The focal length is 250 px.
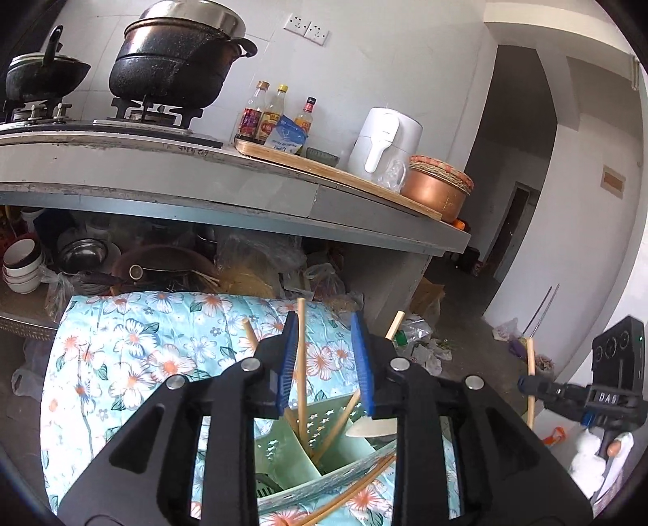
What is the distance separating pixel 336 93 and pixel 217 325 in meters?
0.937

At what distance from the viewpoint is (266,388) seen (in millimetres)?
72

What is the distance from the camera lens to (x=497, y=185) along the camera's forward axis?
3871mm

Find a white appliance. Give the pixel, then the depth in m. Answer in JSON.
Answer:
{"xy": [385, 146], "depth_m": 0.754}

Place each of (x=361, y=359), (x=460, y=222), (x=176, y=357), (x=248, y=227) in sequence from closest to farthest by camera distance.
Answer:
1. (x=361, y=359)
2. (x=176, y=357)
3. (x=248, y=227)
4. (x=460, y=222)

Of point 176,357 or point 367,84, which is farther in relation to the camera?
point 367,84

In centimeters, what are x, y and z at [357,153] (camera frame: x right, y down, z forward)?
(11.8, -38.7, 86.2)

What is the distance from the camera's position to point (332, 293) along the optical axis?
31.45 inches

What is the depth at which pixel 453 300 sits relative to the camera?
258.4cm

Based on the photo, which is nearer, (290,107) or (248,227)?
(248,227)

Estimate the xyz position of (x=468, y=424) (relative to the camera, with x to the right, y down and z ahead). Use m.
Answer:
(0.045, 0.052, 0.055)

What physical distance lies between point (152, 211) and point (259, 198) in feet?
0.560

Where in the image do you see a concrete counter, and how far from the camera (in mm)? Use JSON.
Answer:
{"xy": [243, 190], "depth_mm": 324}

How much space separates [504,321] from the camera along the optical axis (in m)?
2.099

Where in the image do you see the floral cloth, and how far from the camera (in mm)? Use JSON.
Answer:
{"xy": [122, 348], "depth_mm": 245}

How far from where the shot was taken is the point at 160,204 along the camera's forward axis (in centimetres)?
29.3

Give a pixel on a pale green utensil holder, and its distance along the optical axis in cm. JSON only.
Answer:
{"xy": [292, 457], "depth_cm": 17.3}

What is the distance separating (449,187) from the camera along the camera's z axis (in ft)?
1.991

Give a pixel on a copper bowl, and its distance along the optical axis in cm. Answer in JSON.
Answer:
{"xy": [435, 192], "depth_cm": 62.6}

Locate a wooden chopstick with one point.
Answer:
(301, 364)

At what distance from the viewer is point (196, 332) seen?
337 millimetres

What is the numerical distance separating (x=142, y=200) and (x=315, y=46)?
0.886 m

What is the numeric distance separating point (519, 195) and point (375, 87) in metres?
4.512
